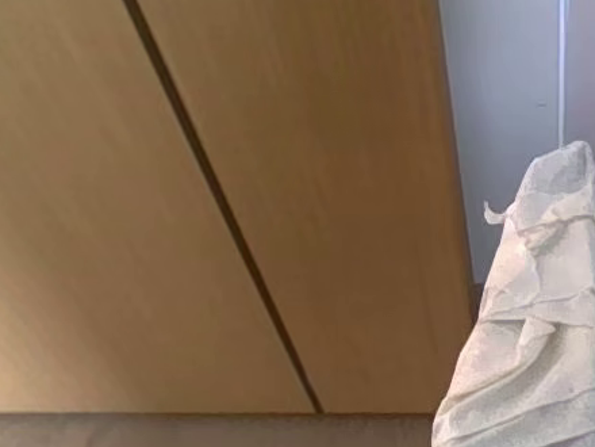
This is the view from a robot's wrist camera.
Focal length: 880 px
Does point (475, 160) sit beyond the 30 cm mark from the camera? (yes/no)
yes
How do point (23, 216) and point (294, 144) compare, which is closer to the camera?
point (294, 144)
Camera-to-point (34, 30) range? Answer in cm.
around 53.6 cm
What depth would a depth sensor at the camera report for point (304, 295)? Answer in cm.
around 72.1 cm
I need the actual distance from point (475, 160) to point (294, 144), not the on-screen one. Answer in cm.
around 22.4 cm
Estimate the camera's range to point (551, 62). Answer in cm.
around 64.5 cm
